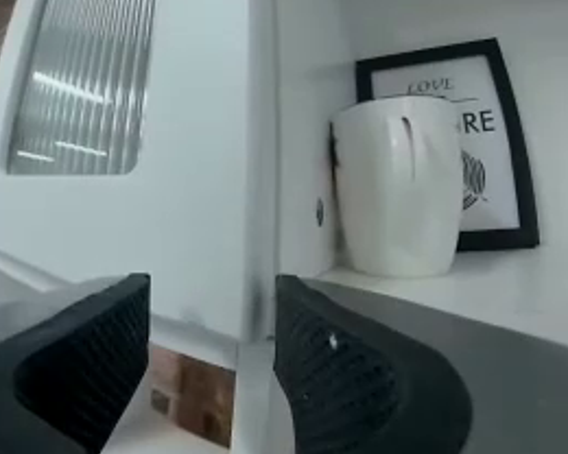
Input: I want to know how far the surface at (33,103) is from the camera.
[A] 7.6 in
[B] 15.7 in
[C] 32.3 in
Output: A
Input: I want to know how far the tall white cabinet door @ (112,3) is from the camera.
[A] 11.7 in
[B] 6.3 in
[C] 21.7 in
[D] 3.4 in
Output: B
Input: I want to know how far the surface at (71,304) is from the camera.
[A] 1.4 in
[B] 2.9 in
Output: B
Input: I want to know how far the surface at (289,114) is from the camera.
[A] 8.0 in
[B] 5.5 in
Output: B
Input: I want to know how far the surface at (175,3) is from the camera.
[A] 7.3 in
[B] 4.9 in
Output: B
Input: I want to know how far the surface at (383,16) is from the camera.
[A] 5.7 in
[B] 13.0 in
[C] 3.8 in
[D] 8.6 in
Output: B
